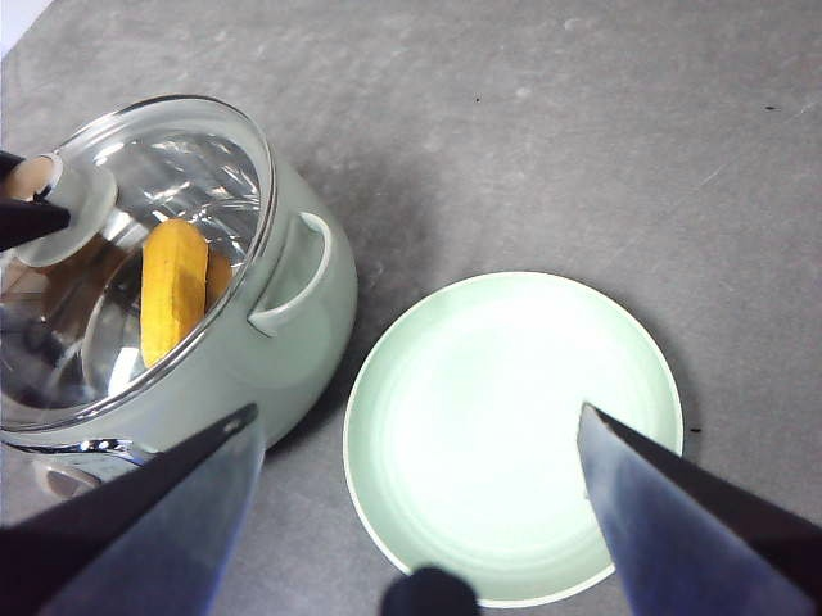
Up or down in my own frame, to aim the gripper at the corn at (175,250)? Down
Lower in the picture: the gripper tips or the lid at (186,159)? The gripper tips
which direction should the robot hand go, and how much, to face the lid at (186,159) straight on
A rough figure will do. Left 18 centimeters, up 2 centimeters
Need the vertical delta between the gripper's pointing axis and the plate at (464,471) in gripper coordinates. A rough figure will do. Down 15 centimeters
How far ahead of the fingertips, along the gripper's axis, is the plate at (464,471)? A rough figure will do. About 18 centimeters
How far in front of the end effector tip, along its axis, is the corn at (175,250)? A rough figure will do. About 28 centimeters
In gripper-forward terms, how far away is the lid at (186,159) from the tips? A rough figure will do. About 33 centimeters
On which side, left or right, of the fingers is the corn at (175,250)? Left
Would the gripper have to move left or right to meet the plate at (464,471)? Right
